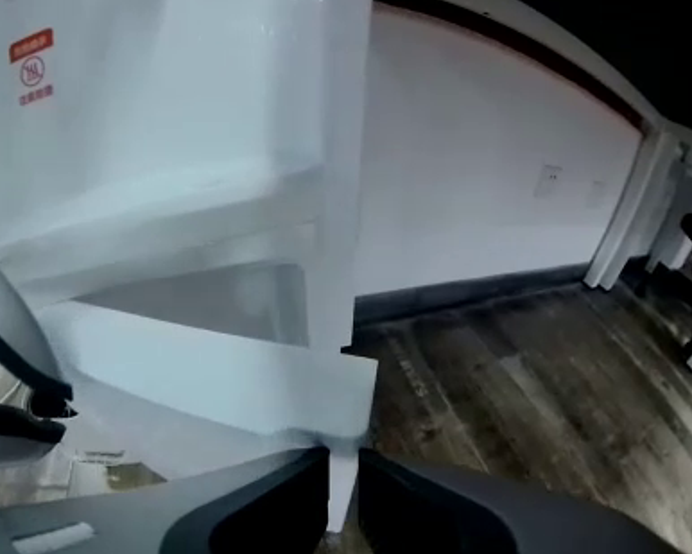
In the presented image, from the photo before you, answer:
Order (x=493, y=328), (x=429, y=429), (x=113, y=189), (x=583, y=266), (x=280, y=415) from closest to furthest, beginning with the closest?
1. (x=280, y=415)
2. (x=113, y=189)
3. (x=429, y=429)
4. (x=493, y=328)
5. (x=583, y=266)

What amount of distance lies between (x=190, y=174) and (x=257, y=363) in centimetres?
11.9

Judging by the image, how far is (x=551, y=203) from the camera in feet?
2.23

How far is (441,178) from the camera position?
548mm

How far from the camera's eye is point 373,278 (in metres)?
0.64

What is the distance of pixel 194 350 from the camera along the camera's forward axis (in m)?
0.11

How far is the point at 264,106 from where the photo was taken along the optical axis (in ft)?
0.50

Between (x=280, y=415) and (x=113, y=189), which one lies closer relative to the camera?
(x=280, y=415)

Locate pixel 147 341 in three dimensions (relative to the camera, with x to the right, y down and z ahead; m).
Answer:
(-0.094, 0.028, 0.109)

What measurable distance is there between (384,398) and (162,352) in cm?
50.3

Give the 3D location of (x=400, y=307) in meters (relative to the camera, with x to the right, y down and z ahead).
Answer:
(0.146, 0.080, 0.711)

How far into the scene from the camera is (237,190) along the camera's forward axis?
0.426ft

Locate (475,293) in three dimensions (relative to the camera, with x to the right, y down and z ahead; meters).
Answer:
(0.394, 0.044, 0.778)

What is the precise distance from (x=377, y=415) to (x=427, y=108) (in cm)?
59.7

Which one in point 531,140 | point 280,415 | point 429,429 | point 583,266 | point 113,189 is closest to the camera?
point 280,415

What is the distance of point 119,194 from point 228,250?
0.07 meters

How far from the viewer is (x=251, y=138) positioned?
16.1 cm

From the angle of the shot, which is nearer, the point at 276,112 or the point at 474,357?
the point at 276,112

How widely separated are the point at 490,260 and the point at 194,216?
775mm

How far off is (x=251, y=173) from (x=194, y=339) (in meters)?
0.10

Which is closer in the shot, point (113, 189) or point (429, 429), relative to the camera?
point (113, 189)

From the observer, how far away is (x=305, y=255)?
192 millimetres

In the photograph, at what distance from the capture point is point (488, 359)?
62.1 centimetres
